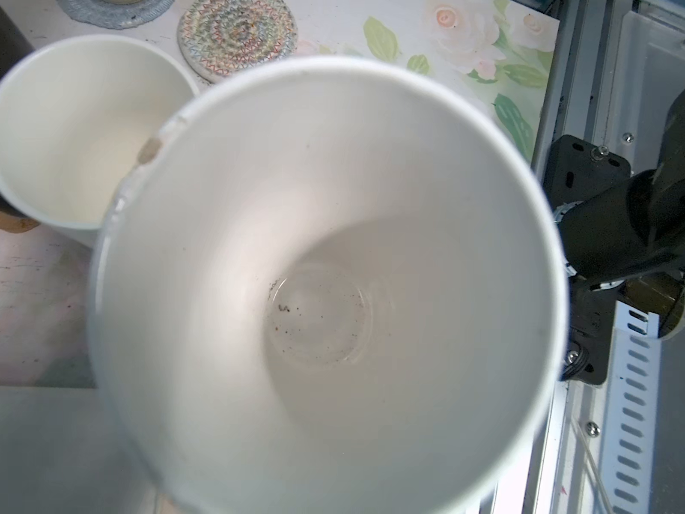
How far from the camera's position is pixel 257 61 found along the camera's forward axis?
0.253 metres

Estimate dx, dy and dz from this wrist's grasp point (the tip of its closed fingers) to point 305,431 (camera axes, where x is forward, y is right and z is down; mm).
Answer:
(9, -4, 4)

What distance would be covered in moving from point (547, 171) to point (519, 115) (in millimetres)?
60

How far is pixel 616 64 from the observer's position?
0.348 m

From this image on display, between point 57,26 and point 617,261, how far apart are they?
470 mm

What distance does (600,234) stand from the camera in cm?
22.8

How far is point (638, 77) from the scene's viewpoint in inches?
13.69

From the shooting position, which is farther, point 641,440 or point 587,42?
point 587,42

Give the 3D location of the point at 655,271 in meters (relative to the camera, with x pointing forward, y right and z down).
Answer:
(0.219, 0.212, 0.010)

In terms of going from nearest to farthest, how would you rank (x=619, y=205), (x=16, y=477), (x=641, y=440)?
(x=16, y=477), (x=619, y=205), (x=641, y=440)

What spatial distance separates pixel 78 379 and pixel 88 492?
2.54 inches

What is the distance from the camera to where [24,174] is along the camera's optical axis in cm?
10.4

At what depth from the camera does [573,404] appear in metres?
0.237

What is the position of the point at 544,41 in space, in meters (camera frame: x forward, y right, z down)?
(0.341, 0.211, -0.212)

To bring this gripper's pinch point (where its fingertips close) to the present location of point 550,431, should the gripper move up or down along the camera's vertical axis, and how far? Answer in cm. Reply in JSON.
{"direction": "down", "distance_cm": 6.9}

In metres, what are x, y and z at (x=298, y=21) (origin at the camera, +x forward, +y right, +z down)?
(0.282, -0.044, -0.208)

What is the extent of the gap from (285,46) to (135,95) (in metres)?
0.174

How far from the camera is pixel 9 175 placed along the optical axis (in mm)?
98

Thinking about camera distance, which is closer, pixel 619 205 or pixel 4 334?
pixel 4 334

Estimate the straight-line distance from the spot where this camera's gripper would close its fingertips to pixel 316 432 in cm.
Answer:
1.2

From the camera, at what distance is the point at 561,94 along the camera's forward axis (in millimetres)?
326

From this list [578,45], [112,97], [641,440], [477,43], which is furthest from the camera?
[578,45]

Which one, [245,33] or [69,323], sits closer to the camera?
[69,323]

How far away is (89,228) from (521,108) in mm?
363

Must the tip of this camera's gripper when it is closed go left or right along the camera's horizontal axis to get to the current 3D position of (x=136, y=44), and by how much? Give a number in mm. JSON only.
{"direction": "left", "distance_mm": 77}

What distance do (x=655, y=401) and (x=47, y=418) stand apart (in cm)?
44.3

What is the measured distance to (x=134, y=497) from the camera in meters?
0.159
